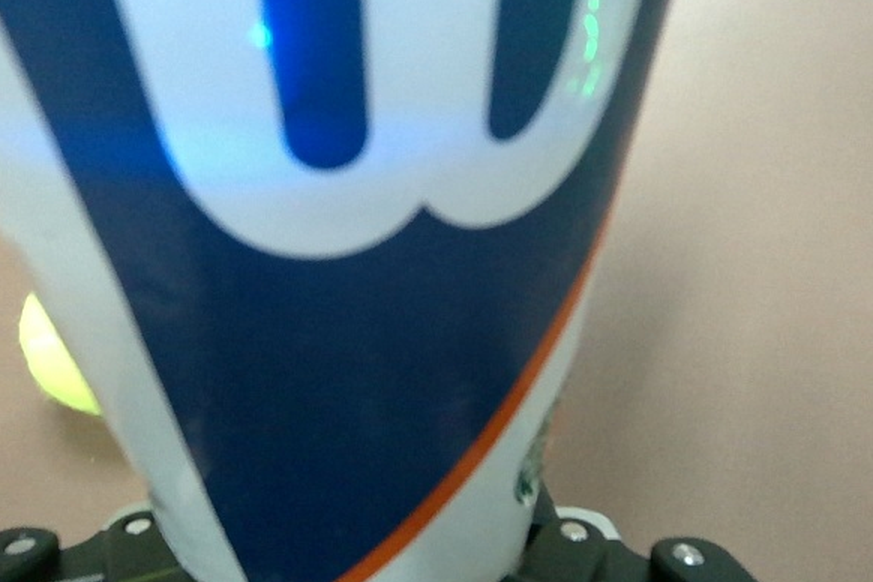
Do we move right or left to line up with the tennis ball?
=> left
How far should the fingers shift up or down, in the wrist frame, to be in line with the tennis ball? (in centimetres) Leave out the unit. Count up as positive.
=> 2.4
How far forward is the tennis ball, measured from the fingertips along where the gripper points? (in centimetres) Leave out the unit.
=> 4.7
